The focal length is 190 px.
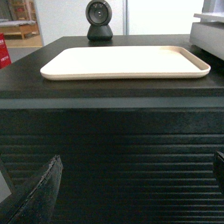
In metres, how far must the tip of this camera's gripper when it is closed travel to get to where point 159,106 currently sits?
0.220

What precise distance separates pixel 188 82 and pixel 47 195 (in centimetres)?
28.7

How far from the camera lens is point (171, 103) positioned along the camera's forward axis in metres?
0.301

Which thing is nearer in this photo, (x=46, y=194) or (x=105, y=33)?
(x=46, y=194)

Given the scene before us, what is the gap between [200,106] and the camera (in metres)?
0.300

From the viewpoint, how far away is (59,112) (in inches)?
12.48

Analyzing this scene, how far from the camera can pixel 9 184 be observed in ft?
1.400

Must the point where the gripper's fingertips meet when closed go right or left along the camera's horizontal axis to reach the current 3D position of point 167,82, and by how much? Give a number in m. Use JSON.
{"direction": "right", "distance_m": 0.078}

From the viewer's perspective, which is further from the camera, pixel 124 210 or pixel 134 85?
pixel 124 210

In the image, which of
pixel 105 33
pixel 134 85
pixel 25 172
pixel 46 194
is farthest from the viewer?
pixel 105 33

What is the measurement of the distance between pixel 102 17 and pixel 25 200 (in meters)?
0.705

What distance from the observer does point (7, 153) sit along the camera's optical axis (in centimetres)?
36.9

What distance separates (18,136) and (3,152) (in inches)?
2.24

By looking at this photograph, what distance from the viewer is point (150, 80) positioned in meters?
0.316

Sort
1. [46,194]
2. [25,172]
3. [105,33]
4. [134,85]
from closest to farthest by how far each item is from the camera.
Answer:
1. [46,194]
2. [134,85]
3. [25,172]
4. [105,33]

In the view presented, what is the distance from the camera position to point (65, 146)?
0.347 meters

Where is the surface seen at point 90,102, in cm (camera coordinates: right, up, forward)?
(-3.4, 1.5, 31.0)

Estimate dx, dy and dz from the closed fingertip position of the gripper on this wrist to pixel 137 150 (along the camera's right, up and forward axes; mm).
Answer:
(34, -47, 241)

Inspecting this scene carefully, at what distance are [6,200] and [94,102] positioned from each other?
24.1cm

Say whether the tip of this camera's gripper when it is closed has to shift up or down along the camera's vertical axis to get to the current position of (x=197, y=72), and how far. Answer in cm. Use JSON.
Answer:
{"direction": "up", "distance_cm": 9.1}

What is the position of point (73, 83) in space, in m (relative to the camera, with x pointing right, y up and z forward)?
(-0.065, 0.049, 0.322)

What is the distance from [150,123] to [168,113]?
35mm

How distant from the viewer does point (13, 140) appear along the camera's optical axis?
352 mm

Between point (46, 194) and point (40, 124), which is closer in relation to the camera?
point (46, 194)

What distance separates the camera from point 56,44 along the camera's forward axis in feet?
2.097

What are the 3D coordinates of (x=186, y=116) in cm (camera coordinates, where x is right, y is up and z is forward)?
(12.2, -0.7, 30.5)

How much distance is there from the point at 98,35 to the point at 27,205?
690 mm
